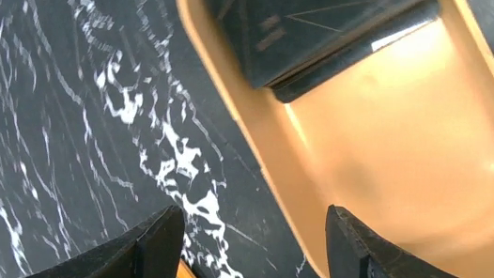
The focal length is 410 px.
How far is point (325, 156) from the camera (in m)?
0.210
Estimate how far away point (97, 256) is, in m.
0.095
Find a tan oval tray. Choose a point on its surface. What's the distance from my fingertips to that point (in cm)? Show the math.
Where the fingertips would meet: pixel (251, 216), depth ≈ 14.9 cm
Tan oval tray: pixel (403, 144), depth ≈ 19.6 cm
Forward = object depth − fingertip depth = 19.6 − 14.9 = 4.7 cm
Right of the fingertips ≈ 7.0 cm
Down from the fingertips ≈ -2.9 cm
Total distance = √(forward² + right² + down²) = √(4.7² + 7.0² + (-2.9)²) = 8.9 cm
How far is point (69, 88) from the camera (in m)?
0.287
